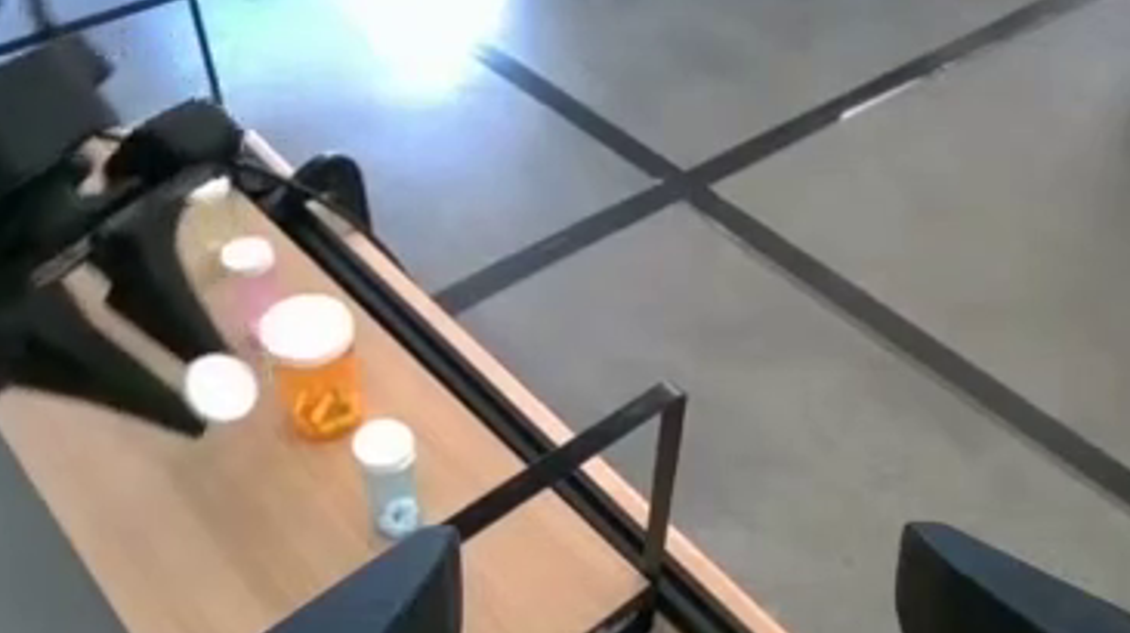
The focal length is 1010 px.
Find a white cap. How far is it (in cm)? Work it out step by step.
Location: (310, 322)
Opposite edges: (257, 330), (353, 330)
Size in the image = 353 − 257 = 96 px
Physical size ≈ 4.5 cm
Distance from the camera = focal length × physical size ÷ size in the image = 1010 × 4.5 ÷ 96 = 47.3 cm
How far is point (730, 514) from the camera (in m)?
1.583
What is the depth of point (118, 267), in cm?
38.8
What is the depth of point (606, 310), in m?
1.894
